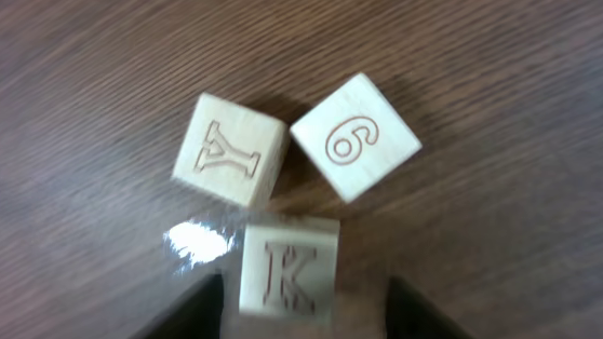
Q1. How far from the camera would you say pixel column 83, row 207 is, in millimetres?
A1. 154

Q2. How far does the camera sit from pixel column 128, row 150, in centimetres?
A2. 15.1

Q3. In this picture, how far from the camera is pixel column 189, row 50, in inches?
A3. 5.8

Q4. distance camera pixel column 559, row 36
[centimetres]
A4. 12.7

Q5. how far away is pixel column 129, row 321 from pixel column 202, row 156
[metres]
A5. 0.089

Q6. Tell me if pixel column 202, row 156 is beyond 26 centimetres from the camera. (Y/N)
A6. N

